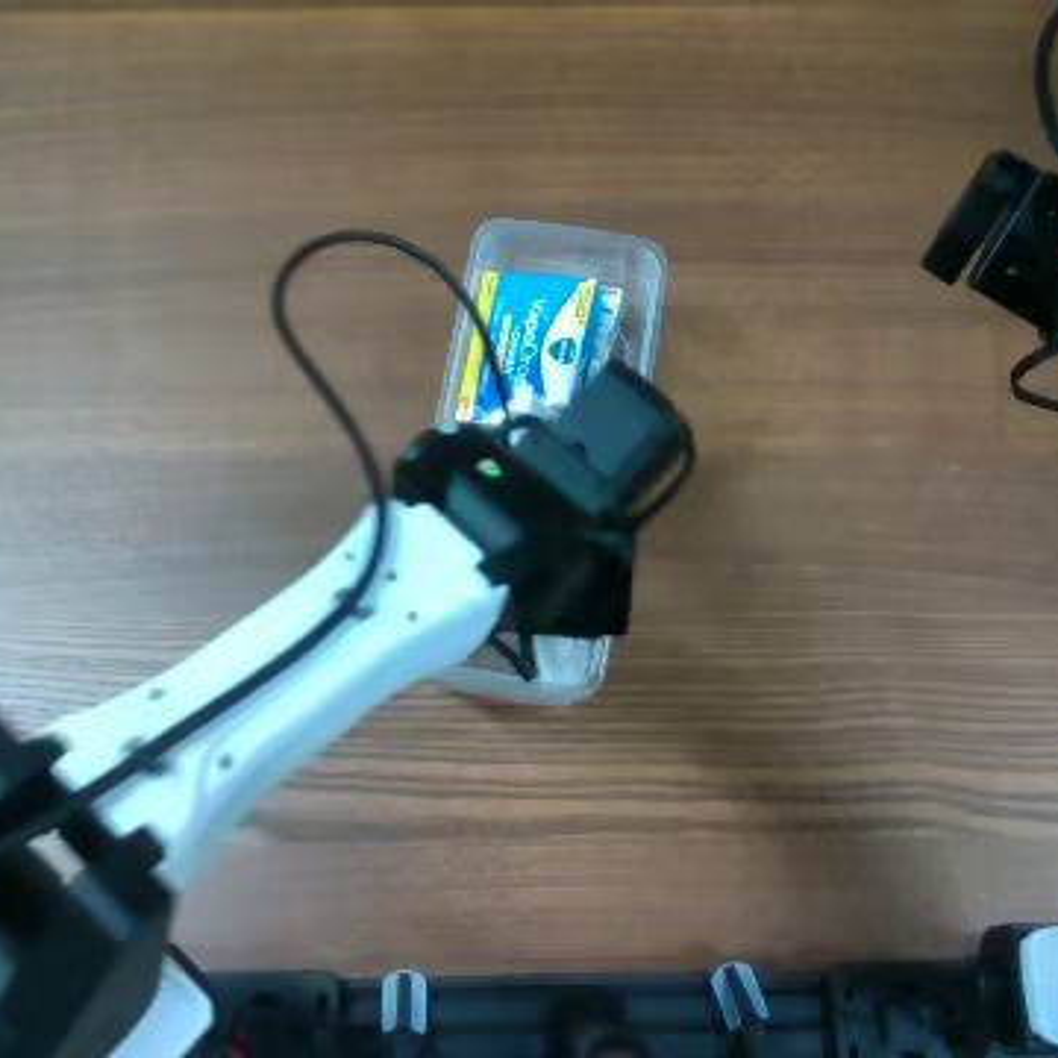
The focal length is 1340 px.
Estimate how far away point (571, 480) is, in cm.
60.0
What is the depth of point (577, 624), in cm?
71.5
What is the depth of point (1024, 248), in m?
0.657
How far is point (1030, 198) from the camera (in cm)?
65.2
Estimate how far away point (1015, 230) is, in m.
0.655
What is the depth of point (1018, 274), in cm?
66.0
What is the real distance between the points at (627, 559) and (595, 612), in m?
0.033
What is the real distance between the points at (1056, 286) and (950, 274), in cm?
6.3
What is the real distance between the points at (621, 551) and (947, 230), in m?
0.233
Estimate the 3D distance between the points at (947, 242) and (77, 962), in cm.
52.4
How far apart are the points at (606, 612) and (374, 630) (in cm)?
24.2
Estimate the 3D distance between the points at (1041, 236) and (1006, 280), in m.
0.026
